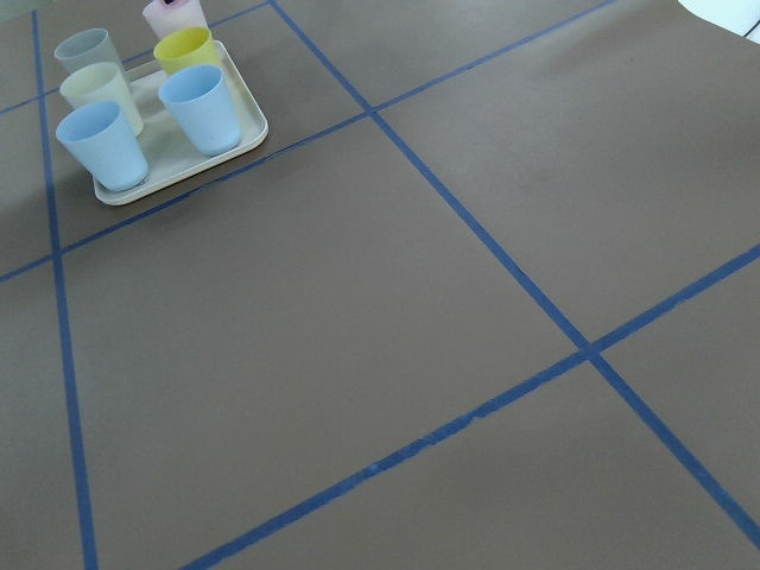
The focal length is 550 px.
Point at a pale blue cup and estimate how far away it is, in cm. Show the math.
Pixel: (196, 95)
Edge pixels: (185, 68), (214, 155)
Apparent size = √((214 - 185)² + (155 - 68)²) = 92 px
Physical size ≈ 10.3 cm
Distance from the camera = focal length × physical size / apparent size = 550 × 10.3 / 92 = 61.6 cm
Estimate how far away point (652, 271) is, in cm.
45.3
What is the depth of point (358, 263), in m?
0.52
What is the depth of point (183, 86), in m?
0.64
